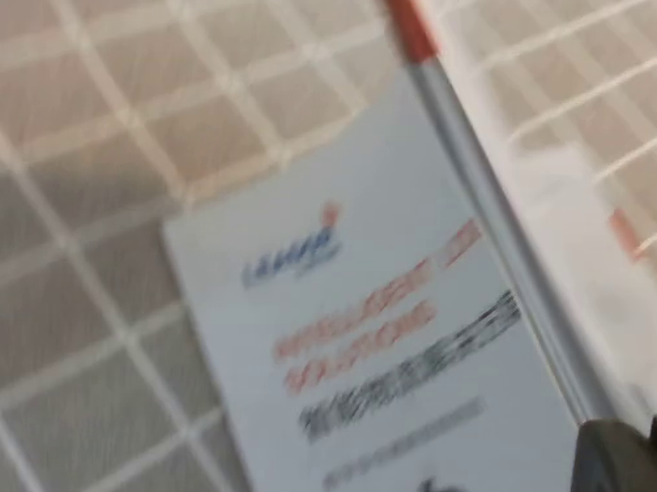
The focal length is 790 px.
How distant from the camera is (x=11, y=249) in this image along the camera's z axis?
0.323m

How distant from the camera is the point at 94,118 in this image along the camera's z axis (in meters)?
0.372

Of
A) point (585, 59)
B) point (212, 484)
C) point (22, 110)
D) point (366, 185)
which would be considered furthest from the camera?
point (585, 59)

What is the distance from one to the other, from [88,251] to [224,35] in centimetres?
15.6

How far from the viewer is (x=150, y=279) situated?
33.6 cm

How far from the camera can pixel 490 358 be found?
14.44 inches

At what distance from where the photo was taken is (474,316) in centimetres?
37.8

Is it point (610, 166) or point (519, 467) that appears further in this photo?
point (610, 166)

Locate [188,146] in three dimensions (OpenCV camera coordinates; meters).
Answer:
(-0.067, -0.048, 0.382)

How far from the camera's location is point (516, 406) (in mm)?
356

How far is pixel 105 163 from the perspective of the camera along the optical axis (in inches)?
14.21

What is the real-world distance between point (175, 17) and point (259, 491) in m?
0.254

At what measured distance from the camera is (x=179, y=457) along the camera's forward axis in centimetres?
29.8

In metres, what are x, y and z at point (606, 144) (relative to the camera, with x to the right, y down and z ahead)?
(0.170, -0.062, 0.489)

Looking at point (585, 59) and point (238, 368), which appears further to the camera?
point (585, 59)

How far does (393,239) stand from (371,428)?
103 mm

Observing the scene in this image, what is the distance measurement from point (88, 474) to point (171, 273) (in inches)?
3.66

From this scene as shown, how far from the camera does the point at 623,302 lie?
1.375ft

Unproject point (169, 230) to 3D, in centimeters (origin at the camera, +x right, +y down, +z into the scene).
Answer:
(-7.1, -0.7, 35.2)

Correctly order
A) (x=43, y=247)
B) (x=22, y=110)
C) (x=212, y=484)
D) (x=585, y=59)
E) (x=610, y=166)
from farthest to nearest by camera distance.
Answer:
(x=585, y=59)
(x=610, y=166)
(x=22, y=110)
(x=43, y=247)
(x=212, y=484)

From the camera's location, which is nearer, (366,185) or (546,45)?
(366,185)

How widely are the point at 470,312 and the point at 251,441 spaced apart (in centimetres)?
13.0

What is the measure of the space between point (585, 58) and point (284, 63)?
0.717 feet
